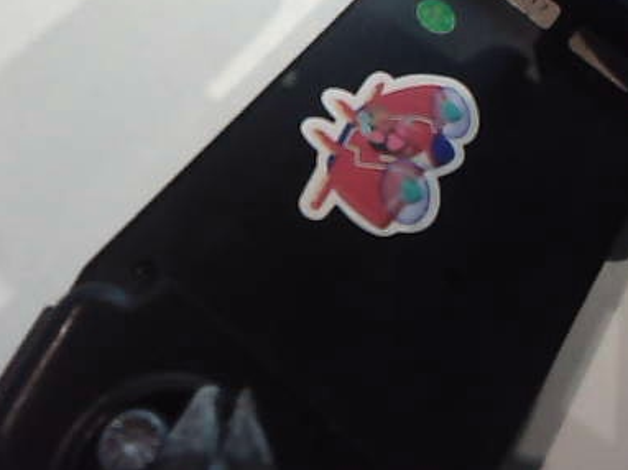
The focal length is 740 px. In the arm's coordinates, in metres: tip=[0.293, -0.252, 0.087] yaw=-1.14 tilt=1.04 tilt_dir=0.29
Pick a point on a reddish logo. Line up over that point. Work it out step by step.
Reddish logo: pixel (398, 135)
Spot straight below the gripper: (172, 468)
Gap right in the image ≈ 0.039 m
Gap up in the image ≈ 0.064 m
Image right, in the arm's axes = (cos(yaw), sin(yaw)) = (cos(-1.14), sin(-1.14)) = (0.418, -0.909)
Image up, in the arm's axes = (-sin(yaw), cos(yaw)) = (0.909, 0.418)
Move = gap right × image right + gap up × image up = 0.039 × (0.418, -0.909) + 0.064 × (0.909, 0.418) = (0.074, -0.009) m
Goal = tip + move = (0.293, -0.252) + (0.074, -0.009) = (0.367, -0.261) m
Distance to move = √(0.074² + (-0.009)²) = 0.075 m
Lined up already (within 0.02 m)? 0.075 ≥ 0.02, so no
